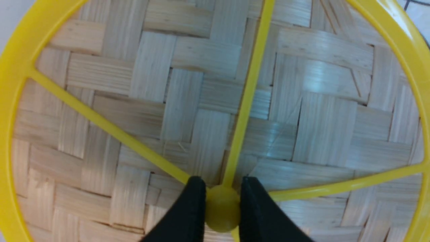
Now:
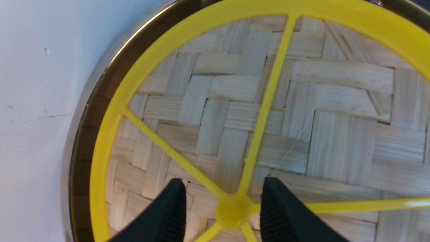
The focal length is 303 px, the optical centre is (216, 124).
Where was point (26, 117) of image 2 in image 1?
hidden
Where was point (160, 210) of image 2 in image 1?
on the gripper
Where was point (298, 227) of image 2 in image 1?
on the gripper
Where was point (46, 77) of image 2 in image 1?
hidden
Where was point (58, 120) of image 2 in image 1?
hidden
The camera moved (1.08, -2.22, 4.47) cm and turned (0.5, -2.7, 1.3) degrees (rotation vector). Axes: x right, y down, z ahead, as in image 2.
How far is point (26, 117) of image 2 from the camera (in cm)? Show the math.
In image 1: hidden, so can't triangulate
Depth ≈ 18.4 cm
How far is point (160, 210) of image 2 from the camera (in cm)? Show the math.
In image 1: it moves with the camera, so can't triangulate
Depth ≈ 9.0 cm
